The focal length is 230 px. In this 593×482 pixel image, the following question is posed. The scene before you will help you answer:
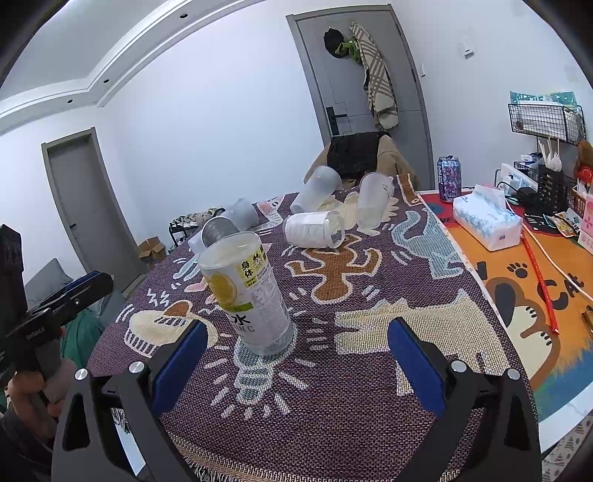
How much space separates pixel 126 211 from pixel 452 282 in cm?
316.9

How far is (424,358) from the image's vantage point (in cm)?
7.1

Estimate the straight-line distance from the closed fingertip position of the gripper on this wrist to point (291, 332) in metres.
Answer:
0.132

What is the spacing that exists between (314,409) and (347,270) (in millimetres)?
218

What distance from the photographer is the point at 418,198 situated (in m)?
0.514

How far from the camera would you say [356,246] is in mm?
400

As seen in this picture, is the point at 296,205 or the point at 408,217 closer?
the point at 408,217

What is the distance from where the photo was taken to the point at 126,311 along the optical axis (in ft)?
1.221

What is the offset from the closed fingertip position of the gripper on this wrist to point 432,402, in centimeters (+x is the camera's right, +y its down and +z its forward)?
(4.8, 1.7, -7.2)

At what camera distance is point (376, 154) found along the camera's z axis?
91.3cm

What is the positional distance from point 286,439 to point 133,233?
123.86 inches

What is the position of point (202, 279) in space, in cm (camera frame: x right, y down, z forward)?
(-19.3, 5.2, 44.0)

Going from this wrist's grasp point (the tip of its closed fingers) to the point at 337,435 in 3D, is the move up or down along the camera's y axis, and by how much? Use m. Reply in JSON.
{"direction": "down", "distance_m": 0.117}

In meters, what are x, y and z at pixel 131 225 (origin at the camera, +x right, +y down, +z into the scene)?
(-2.127, -0.371, 2.367)

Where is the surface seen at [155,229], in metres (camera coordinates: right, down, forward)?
(-1.688, -0.291, 2.346)

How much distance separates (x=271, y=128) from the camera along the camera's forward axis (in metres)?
1.658

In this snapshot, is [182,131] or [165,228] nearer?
[182,131]

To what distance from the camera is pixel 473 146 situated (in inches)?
34.00

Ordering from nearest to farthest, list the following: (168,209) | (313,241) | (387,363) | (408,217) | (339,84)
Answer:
(387,363), (313,241), (408,217), (339,84), (168,209)

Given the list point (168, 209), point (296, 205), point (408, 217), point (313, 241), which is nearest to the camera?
point (313, 241)

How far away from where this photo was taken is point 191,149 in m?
1.813

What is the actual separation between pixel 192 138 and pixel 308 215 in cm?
194.5

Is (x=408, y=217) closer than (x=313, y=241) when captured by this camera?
No

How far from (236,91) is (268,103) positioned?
31.6 centimetres

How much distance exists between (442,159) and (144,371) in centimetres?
62.5

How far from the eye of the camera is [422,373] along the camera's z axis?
0.070 metres

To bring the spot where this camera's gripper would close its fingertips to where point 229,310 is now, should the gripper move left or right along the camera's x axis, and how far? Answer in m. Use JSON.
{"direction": "left", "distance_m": 0.062}
